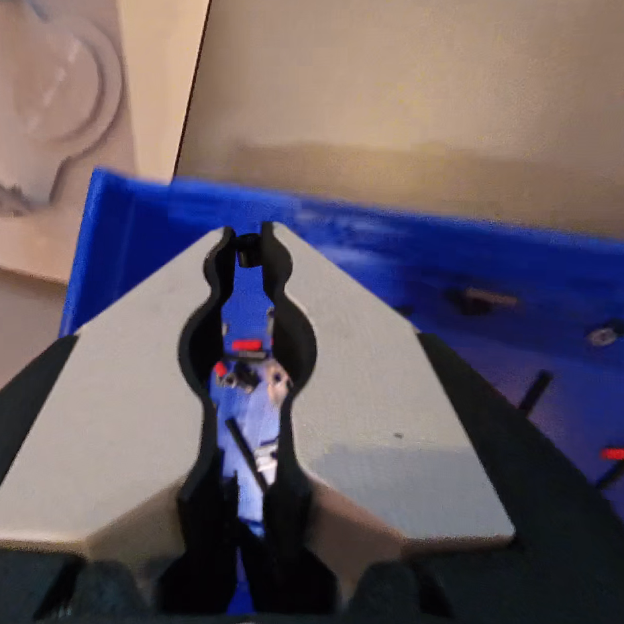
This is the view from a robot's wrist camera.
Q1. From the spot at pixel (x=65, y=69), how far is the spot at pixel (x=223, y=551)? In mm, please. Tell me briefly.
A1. Around 290 millimeters.

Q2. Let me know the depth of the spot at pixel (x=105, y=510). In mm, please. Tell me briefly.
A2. Roughly 65 millimeters from the viewpoint.

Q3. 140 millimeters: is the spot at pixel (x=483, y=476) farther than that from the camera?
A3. No

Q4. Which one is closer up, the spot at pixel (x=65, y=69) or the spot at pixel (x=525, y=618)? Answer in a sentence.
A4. The spot at pixel (x=525, y=618) is nearer the lens.

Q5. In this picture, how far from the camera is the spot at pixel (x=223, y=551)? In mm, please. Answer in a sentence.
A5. The camera is 281 millimeters from the spot at pixel (x=223, y=551).

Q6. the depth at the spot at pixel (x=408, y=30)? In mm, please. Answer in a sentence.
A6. It's about 282 millimeters away.

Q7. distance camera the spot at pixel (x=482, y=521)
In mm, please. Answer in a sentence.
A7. It's roughly 69 millimeters from the lens.

